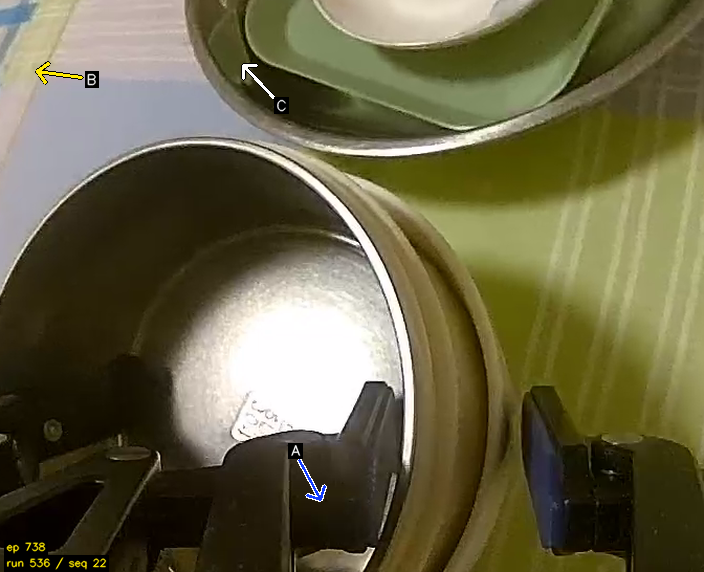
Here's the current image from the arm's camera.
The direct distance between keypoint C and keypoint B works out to 6.6 in.
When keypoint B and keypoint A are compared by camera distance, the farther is keypoint B.
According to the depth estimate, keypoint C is 10.6 in from the camera.
